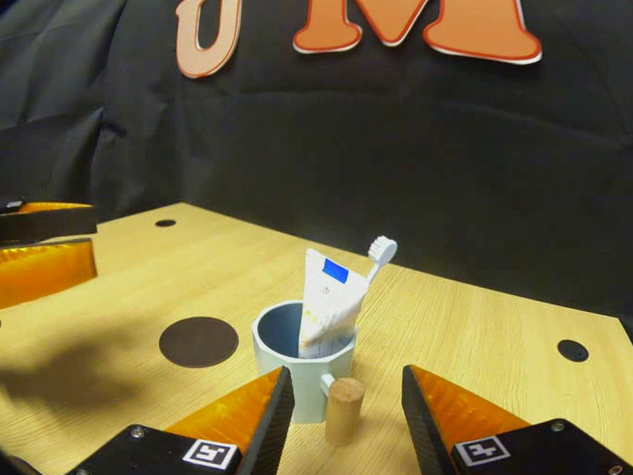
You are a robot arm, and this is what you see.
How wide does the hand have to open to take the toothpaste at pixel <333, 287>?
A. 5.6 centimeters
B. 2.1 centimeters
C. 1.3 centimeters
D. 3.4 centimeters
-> D. 3.4 centimeters
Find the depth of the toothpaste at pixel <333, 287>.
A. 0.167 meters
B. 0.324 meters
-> A. 0.167 meters
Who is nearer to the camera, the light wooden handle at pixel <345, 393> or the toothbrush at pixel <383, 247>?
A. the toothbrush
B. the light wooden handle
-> B. the light wooden handle
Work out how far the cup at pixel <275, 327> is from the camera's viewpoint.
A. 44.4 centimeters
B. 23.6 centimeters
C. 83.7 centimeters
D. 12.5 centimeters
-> B. 23.6 centimeters
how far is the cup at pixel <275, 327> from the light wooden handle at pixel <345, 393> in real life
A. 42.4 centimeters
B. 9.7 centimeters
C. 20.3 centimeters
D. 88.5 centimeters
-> B. 9.7 centimeters
